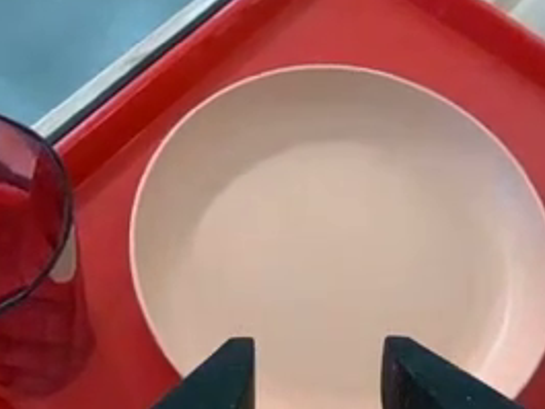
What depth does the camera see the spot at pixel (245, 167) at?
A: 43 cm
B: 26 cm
A
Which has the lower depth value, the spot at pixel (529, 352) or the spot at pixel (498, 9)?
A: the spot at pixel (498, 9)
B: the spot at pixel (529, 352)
B
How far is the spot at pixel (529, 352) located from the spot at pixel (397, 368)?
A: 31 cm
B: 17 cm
A
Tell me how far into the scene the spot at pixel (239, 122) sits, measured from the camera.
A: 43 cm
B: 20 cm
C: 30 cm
A
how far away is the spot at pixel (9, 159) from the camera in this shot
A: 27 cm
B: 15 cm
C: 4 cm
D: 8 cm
A
